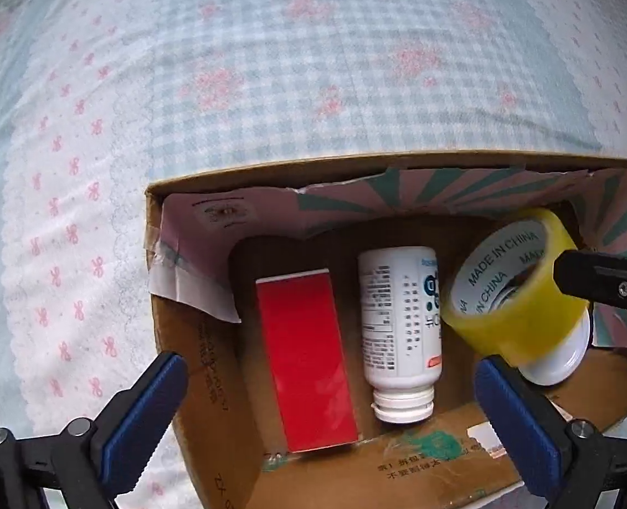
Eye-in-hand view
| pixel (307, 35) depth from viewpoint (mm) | 250 |
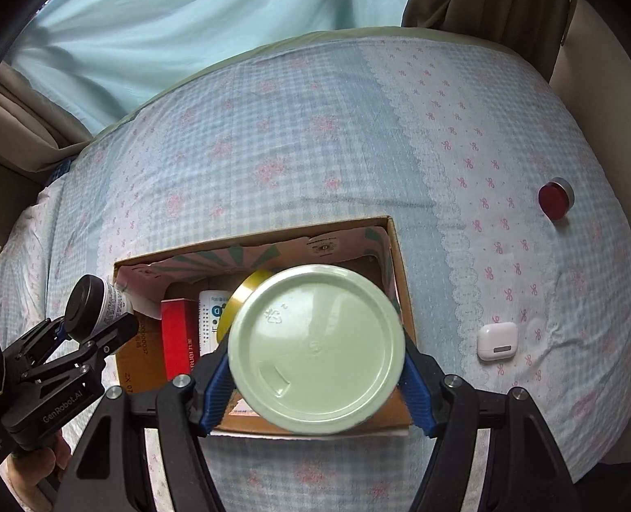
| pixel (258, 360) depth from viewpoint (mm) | 84 |
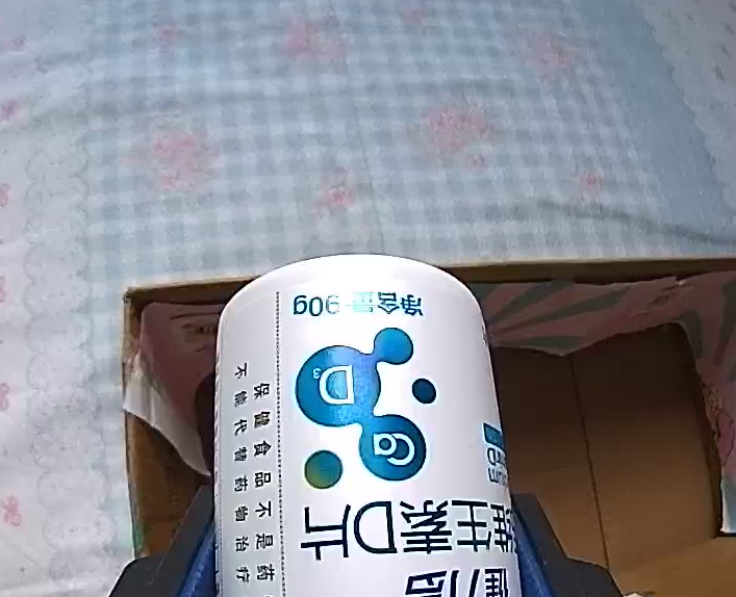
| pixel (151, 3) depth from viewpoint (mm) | 389 |
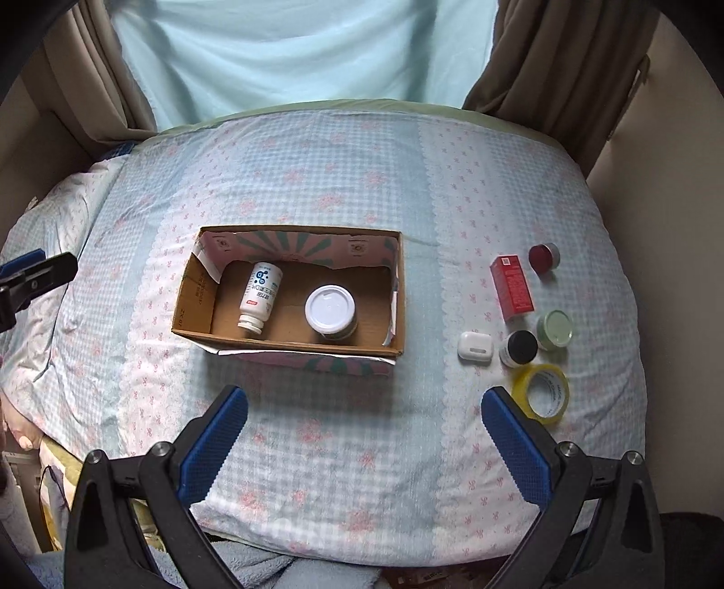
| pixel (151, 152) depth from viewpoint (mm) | 594 |
